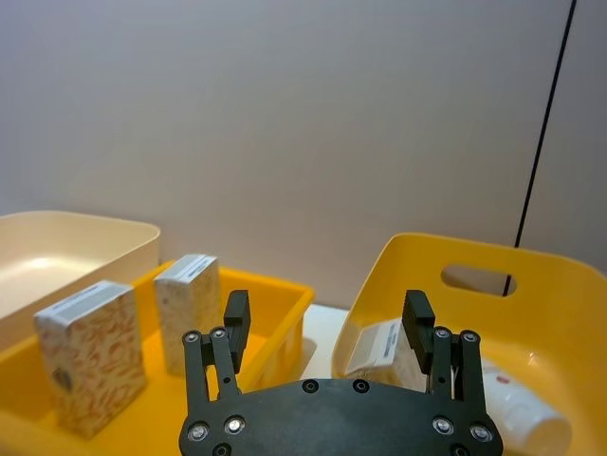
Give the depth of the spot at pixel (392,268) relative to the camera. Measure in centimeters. 43.0
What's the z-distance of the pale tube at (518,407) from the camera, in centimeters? 27.7
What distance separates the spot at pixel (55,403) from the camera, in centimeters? 28.0
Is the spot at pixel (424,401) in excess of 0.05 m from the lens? yes
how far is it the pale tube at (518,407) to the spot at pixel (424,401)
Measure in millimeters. 218
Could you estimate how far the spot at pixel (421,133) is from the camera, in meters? 0.412
